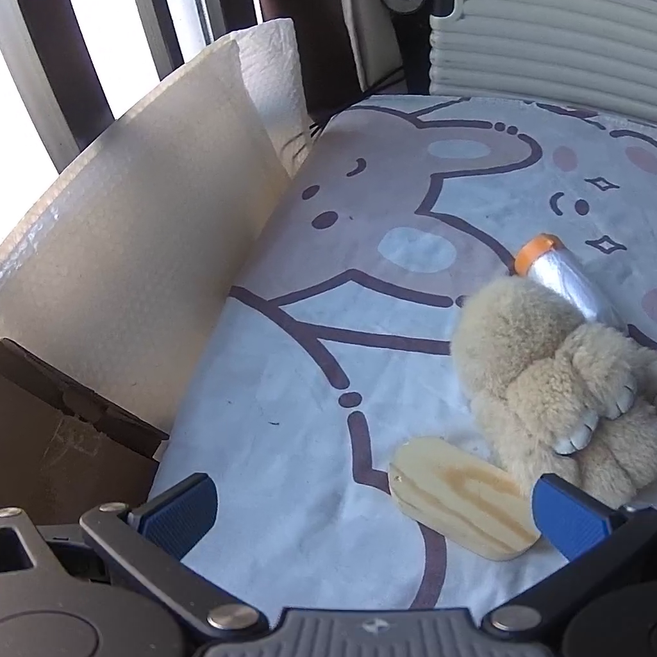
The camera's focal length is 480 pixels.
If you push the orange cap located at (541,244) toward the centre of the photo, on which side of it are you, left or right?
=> Right.
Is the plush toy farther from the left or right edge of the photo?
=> Left.
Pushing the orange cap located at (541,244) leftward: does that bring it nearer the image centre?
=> Yes.
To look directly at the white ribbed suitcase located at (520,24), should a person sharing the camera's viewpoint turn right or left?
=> Right.
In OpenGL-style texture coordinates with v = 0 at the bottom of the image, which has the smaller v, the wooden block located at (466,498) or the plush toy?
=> The wooden block.
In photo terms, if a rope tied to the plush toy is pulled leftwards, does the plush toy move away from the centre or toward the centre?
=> Toward the centre.
